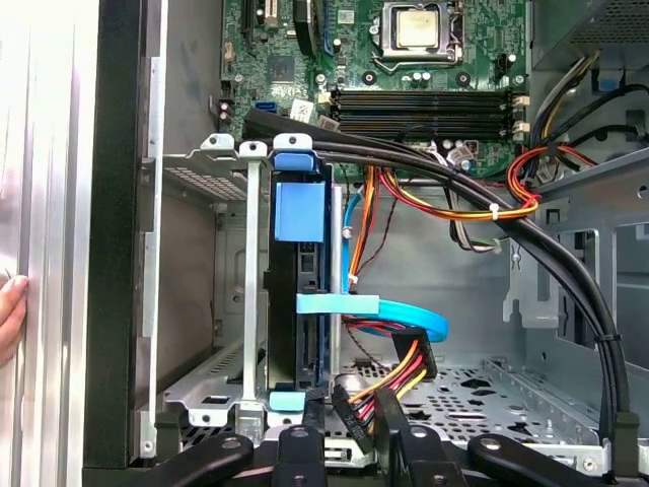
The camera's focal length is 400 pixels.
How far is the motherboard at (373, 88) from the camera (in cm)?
31.8
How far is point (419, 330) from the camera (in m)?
0.190
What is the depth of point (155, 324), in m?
0.168
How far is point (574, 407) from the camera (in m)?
0.232
